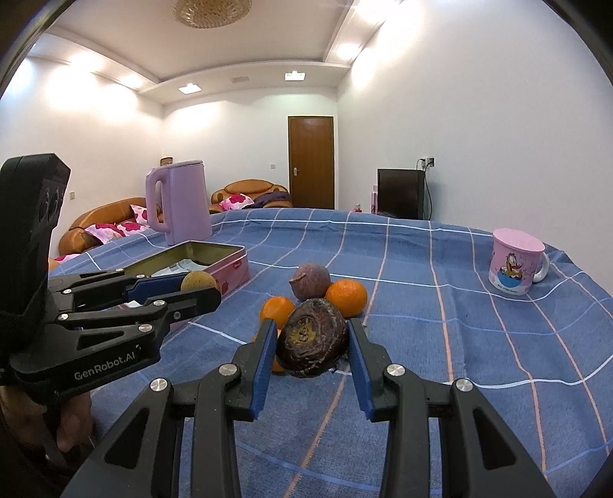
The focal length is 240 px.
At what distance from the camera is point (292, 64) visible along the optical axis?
8.809ft

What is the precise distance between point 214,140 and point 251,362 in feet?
15.702

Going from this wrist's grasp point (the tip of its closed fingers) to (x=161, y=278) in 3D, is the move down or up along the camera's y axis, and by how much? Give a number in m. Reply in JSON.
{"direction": "up", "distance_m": 0.025}

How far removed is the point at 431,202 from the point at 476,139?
2.153 feet

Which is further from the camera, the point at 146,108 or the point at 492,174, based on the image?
the point at 146,108

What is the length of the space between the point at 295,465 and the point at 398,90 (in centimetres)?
250.7

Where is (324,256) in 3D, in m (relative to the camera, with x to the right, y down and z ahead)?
(0.027, -0.013, 0.434)

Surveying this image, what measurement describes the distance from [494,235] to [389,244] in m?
0.206

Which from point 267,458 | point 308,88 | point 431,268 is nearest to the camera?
point 267,458

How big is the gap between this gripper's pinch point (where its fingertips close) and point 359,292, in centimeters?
12.9

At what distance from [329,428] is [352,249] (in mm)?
361

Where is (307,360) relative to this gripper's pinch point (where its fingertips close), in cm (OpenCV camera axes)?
(-0.2, 0.7, -3.0)

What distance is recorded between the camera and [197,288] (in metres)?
0.144

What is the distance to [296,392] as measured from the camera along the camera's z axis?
15.9cm

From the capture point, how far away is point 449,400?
0.061m

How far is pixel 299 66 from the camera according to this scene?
279.1 cm

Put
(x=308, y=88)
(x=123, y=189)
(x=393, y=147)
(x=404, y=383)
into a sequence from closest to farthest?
(x=404, y=383) → (x=393, y=147) → (x=123, y=189) → (x=308, y=88)

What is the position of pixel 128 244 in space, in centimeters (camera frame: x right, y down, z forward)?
(-49.0, -5.3, 50.0)

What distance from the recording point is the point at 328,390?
0.160m

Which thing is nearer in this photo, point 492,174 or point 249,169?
point 492,174

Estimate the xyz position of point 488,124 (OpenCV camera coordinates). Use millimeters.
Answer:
(965, -748, 818)

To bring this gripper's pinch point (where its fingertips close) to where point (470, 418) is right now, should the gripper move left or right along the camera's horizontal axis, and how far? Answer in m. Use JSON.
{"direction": "right", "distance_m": 0.048}

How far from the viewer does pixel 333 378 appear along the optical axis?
172 millimetres

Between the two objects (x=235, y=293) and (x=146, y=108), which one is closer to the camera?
(x=235, y=293)

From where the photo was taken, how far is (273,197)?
11.974 feet

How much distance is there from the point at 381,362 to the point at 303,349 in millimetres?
36

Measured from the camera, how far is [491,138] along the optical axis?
0.835 metres
